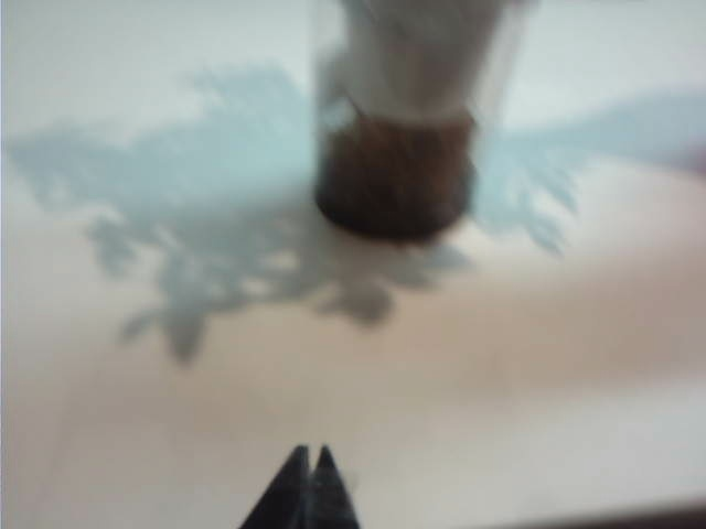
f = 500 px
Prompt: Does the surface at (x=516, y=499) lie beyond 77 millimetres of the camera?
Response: yes

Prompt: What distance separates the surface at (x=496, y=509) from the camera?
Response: 18.7 centimetres

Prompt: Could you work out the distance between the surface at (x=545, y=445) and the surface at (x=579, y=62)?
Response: 36.6 centimetres

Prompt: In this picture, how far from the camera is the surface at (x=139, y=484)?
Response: 18.9 centimetres

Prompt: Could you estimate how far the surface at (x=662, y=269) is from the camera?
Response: 27.4 centimetres

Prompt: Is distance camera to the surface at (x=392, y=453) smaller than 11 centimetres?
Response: no

